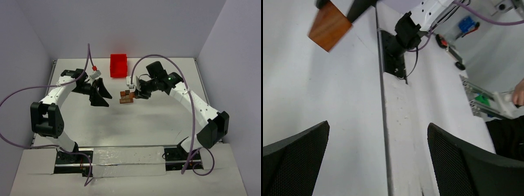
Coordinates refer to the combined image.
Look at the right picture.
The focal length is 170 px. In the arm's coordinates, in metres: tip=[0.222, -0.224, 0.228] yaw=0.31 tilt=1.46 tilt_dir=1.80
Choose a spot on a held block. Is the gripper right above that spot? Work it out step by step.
Held block: at (329, 26)
Going straight down, the gripper lands at: (313, 168)
Error right in the image ≈ -0.060 m (measured parallel to the ground, though from here the point appears right of the landing spot)
Error up in the image ≈ 0.100 m
Image right, in the arm's axes = (cos(yaw), sin(yaw)) = (cos(0.31), sin(0.31)) = (0.952, 0.305)
Image up, in the arm's axes = (-sin(yaw), cos(yaw)) = (-0.305, 0.952)
Move = error right × image right + error up × image up = -0.060 × (0.952, 0.305) + 0.100 × (-0.305, 0.952) = (-0.088, 0.077) m
Goal = tip + move = (0.222, -0.224) + (-0.088, 0.077) = (0.134, -0.147) m
Length of the move = √((-0.088)² + 0.077²) = 0.117 m
Lined up (within 0.02 m)? 0.117 ≥ 0.02, so no
